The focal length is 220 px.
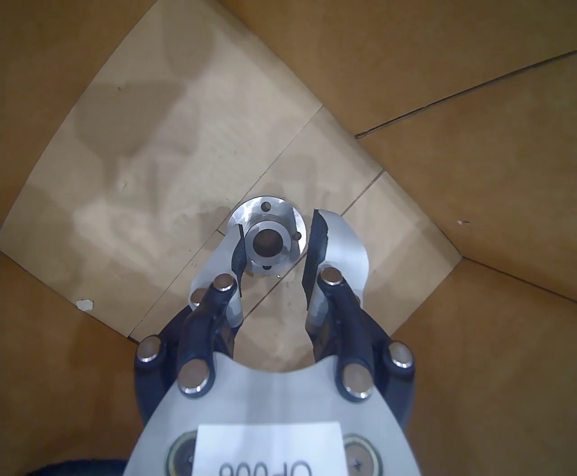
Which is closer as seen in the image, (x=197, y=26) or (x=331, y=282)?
(x=331, y=282)

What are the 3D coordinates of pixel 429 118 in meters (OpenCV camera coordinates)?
(0.064, -0.047, 0.087)

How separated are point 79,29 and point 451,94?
16.0cm

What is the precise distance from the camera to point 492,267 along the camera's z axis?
0.150m

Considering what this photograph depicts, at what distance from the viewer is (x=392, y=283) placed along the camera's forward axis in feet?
0.573

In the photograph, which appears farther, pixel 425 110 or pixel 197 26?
pixel 197 26

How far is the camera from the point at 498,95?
0.059m

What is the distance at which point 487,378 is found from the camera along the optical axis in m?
0.122

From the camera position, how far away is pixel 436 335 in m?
0.160

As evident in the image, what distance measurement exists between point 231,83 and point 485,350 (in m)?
0.237

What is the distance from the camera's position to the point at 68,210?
135 millimetres

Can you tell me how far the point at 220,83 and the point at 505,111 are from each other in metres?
0.139

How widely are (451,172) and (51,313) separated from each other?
0.827 feet

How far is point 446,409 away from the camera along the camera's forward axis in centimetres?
13.2

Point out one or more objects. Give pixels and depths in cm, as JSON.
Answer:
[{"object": "box floor", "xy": [148, 180], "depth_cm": 13.8}, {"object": "round metal flange", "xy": [269, 215], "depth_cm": 14.6}]

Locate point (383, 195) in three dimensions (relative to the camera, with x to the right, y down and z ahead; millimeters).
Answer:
(77, -26, 157)

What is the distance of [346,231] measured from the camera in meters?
0.104

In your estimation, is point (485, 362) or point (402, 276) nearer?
point (485, 362)
